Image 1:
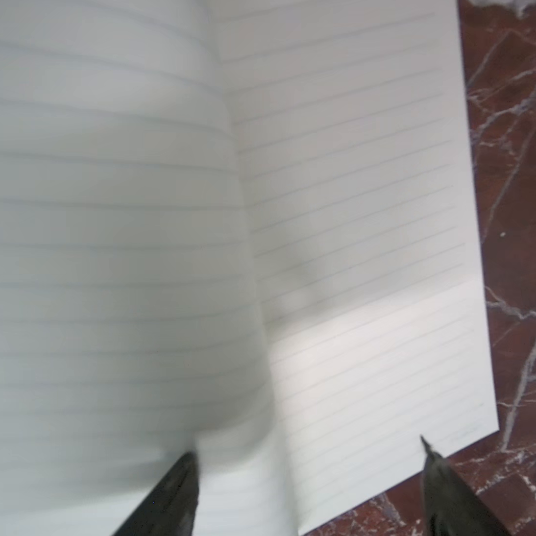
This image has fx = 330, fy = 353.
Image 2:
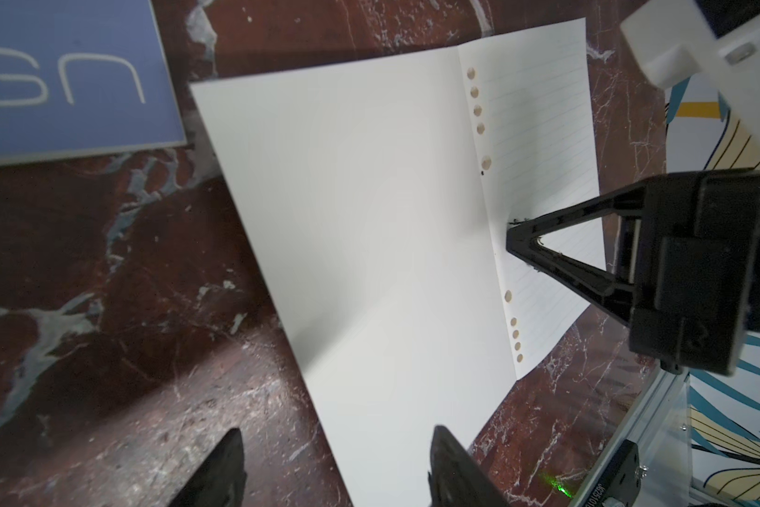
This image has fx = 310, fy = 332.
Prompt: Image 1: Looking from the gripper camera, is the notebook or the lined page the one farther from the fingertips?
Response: The lined page.

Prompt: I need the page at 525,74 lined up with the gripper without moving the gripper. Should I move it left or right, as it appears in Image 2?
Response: Left.

